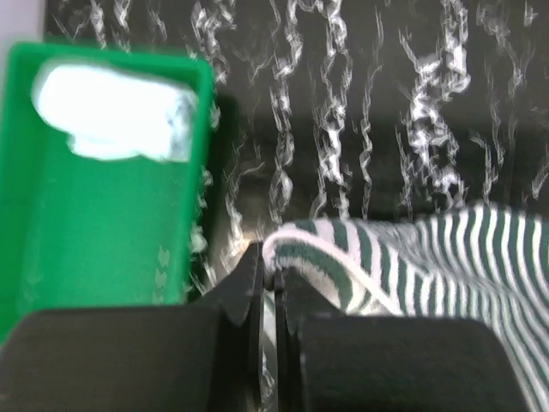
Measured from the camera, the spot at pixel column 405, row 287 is 13in away.
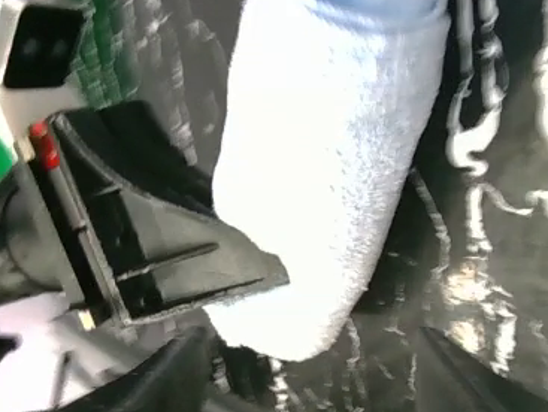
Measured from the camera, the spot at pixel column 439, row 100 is 9in away.
